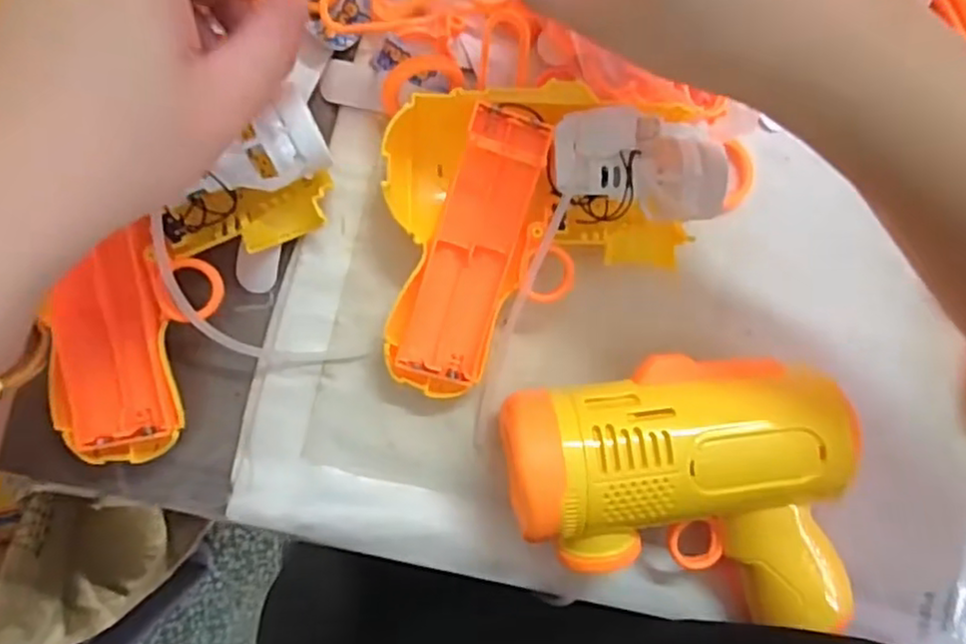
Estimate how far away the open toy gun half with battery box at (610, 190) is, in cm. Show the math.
Endpoints: (382, 183), (751, 183)
Real size ≈ 15.2 cm
Size in pixels = 751 - 382 = 369 px
Focal length ≈ 680 px
Depth = focal length * real size / size in pixels = 680 * 15.2 / 369 = 28.0 cm
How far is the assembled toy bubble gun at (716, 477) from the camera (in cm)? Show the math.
Endpoints: (500, 443), (861, 443)
Real size ≈ 14.6 cm
Size in pixels = 861 - 500 = 361 px
Depth = focal length * real size / size in pixels = 680 * 14.6 / 361 = 27.5 cm
